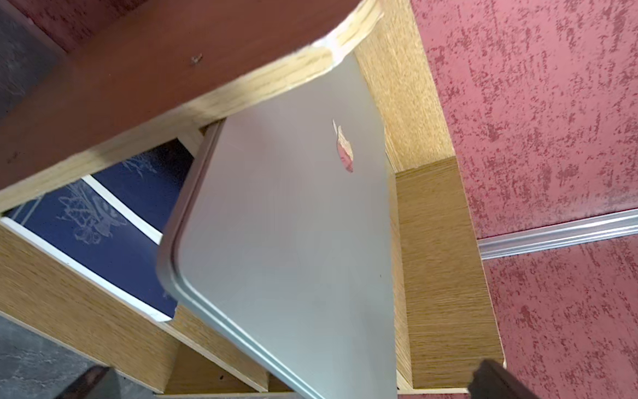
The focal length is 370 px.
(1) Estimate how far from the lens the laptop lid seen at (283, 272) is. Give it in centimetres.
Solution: 15.3 centimetres
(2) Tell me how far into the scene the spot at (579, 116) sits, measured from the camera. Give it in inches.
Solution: 21.7 inches
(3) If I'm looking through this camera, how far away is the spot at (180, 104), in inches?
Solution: 5.3 inches
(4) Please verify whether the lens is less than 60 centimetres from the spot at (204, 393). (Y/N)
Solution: Y
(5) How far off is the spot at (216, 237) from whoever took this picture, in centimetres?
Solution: 12.0 centimetres
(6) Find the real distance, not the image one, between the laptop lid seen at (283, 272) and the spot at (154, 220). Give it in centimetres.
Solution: 16.6 centimetres
